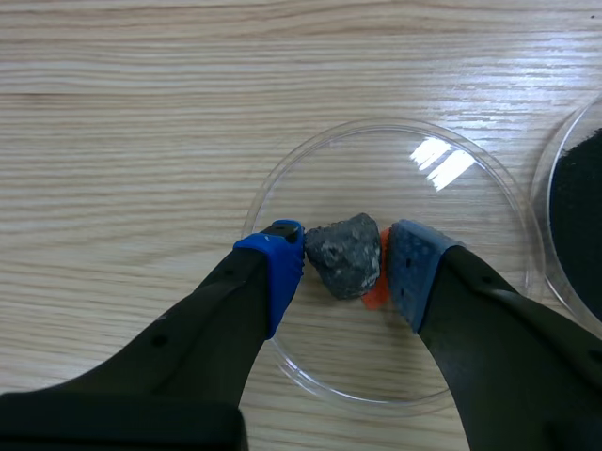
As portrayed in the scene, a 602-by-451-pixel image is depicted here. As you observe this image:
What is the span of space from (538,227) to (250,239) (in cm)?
9.2

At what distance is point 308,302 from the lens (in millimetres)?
127

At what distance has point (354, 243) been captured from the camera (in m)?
0.125

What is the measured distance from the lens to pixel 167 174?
13.6 cm

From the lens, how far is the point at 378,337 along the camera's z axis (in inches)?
4.87

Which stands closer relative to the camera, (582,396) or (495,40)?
(582,396)

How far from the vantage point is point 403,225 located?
126 millimetres

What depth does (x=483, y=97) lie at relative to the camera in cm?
12.3

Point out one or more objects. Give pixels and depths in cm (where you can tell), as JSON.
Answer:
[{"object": "clear petri dish", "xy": [283, 188]}, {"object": "grey mineral", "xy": [348, 248], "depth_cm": 12.5}]

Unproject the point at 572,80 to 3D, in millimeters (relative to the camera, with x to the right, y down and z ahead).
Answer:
(87, -50, 119)

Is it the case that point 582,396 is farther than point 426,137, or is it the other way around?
point 426,137

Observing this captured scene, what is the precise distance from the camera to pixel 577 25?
0.120 metres

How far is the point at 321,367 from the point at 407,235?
53 mm

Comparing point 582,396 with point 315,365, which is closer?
point 582,396

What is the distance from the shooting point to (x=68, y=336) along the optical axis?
0.139 meters

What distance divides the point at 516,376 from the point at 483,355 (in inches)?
0.44

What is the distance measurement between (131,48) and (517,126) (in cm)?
14.2

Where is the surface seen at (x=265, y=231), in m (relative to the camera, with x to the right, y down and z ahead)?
(-0.013, 0.000, 0.127)
